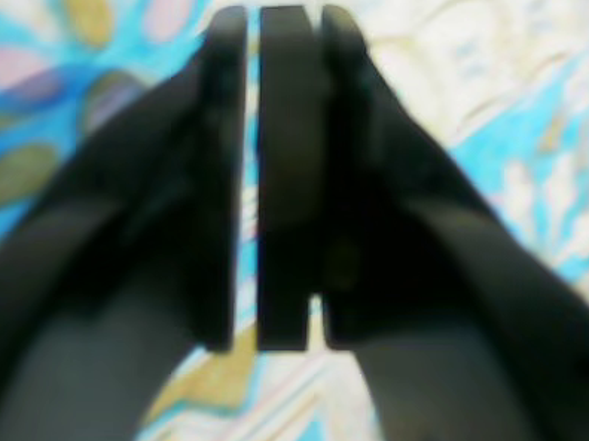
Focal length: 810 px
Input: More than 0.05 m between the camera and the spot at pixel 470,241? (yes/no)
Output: yes
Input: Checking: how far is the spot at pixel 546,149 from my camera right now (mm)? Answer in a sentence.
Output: The distance from the camera to the spot at pixel 546,149 is 214 mm.
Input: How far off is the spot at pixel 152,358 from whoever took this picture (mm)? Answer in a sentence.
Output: The spot at pixel 152,358 has a depth from the camera of 96 mm.
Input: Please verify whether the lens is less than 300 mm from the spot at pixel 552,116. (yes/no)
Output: yes
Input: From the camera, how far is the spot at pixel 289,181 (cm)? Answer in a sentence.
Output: The estimated depth of the spot at pixel 289,181 from the camera is 9.7 cm.
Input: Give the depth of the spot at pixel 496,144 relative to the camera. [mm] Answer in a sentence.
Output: The distance between the lens and the spot at pixel 496,144 is 202 mm.
